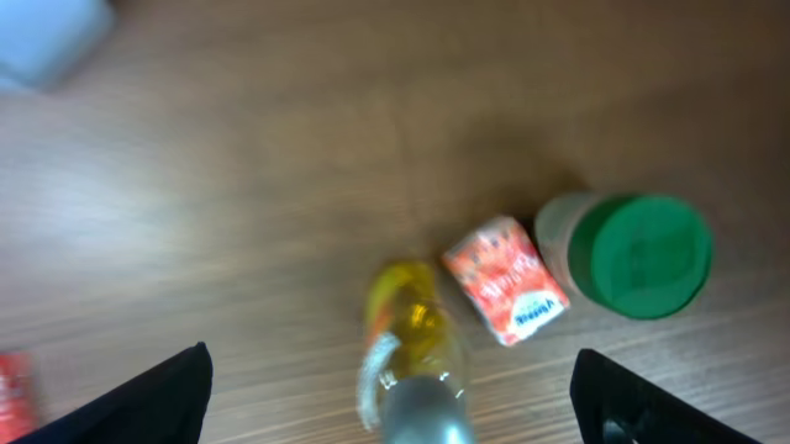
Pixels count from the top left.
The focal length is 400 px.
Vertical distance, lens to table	27.8 cm
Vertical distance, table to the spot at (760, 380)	0.0 cm
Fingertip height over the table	18.7 cm
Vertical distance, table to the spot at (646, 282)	8.9 cm
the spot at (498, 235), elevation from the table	2.5 cm
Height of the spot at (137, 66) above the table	0.0 cm
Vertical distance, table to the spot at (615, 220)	8.8 cm
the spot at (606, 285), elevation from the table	8.9 cm
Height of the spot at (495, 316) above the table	2.5 cm
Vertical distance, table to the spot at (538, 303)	2.6 cm
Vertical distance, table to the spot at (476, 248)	2.4 cm
